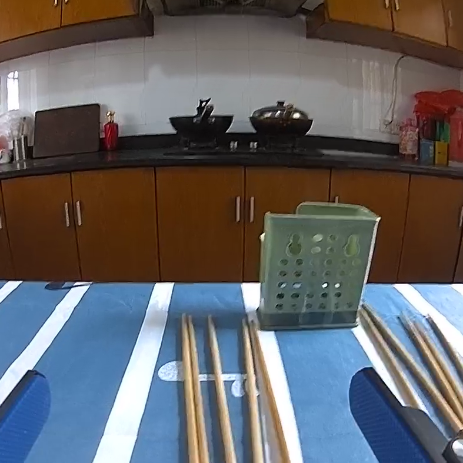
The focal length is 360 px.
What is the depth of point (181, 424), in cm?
28.6
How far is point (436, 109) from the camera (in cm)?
163.5
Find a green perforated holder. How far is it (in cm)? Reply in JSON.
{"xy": [315, 267], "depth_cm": 39.8}
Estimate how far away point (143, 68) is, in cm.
180.9
